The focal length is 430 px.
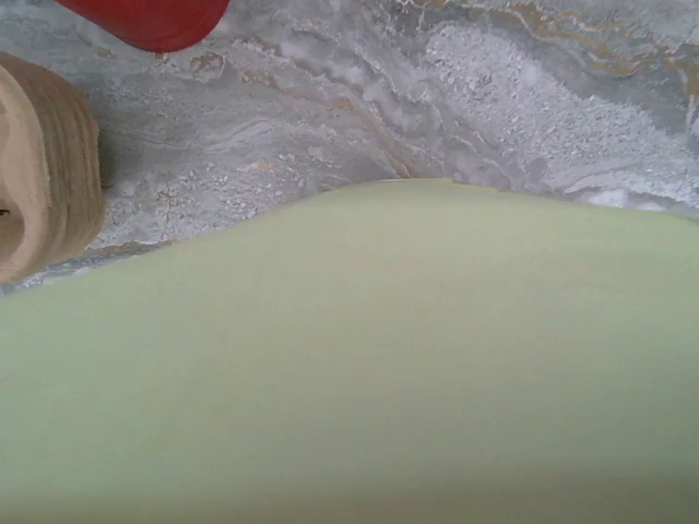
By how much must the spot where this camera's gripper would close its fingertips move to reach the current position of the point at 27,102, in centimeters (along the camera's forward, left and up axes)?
(8.5, 13.9, 10.2)

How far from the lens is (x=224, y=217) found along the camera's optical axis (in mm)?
279

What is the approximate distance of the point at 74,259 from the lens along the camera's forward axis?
288mm

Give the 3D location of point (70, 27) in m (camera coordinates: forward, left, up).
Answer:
(0.259, 0.174, 0.144)

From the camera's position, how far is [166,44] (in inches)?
9.69

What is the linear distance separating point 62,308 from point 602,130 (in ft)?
0.964

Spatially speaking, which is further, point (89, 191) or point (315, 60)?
point (315, 60)

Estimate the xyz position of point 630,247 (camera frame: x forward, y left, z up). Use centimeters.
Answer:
(15.1, -9.8, 0.5)

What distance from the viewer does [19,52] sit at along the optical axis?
0.263 meters

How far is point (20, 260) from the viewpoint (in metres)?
0.192

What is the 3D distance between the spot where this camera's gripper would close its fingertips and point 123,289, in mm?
103

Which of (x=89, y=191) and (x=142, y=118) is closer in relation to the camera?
(x=89, y=191)

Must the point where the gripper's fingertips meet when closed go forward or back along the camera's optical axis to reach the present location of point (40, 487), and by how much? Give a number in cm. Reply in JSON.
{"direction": "back", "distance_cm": 3.2}

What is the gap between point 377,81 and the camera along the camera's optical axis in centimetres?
25.9

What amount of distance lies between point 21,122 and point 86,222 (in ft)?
0.201

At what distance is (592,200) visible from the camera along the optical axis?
10.59 inches

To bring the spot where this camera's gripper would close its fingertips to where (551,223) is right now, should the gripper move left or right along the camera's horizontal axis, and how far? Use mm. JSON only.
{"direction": "right", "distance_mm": 70}

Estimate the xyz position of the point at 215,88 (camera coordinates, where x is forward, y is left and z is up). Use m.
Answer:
(0.264, 0.086, 0.107)

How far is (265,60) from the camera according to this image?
25.9 centimetres

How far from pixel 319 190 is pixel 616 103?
0.189m

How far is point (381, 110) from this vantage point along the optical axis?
0.862 feet

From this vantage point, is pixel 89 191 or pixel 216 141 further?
pixel 216 141

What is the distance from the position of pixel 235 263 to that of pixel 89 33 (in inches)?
8.43

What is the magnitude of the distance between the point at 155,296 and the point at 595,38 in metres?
0.276

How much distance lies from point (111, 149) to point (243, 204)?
0.091 metres
